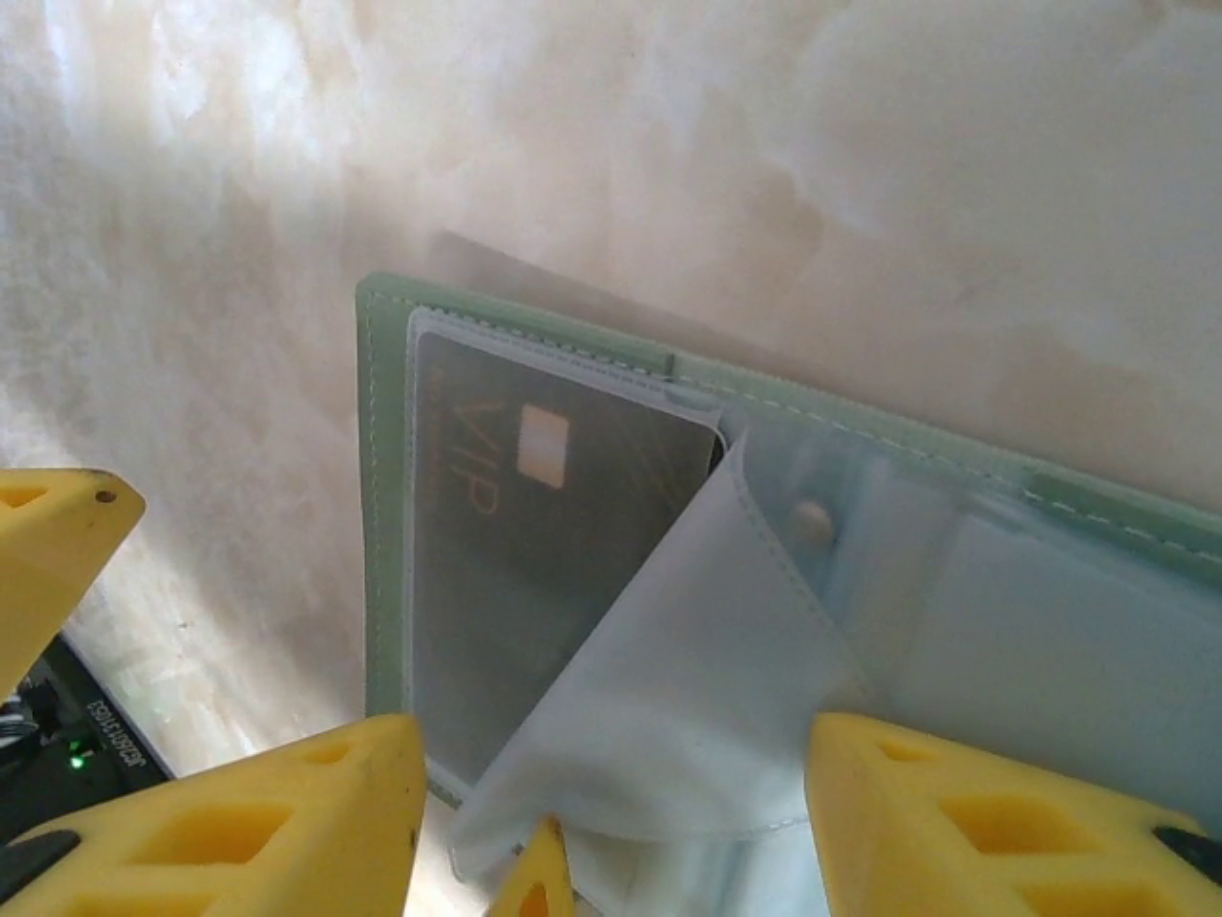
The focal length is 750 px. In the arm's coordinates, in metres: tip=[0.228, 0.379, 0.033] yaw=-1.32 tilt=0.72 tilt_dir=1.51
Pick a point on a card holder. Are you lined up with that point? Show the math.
Card holder: at (388, 497)
Spot straight below the gripper: (671, 710)
Gap right in the picture ≈ -0.061 m
Gap up in the picture ≈ 0.020 m
Picture right, in the arm's axes = (cos(yaw), sin(yaw)) = (cos(-1.32), sin(-1.32)) = (0.248, -0.969)
Picture up, in the arm's axes = (-sin(yaw), cos(yaw)) = (0.969, 0.248)
Move = gap right × picture right + gap up × picture up = -0.061 × (0.248, -0.969) + 0.020 × (0.969, 0.248) = (0.004, 0.064) m
New position = tip + move = (0.228, 0.379) + (0.004, 0.064) = (0.232, 0.443) m
Distance to move = √(0.004² + 0.064²) = 0.064 m
Lined up (within 0.02 m)? 0.064 ≥ 0.02, so no
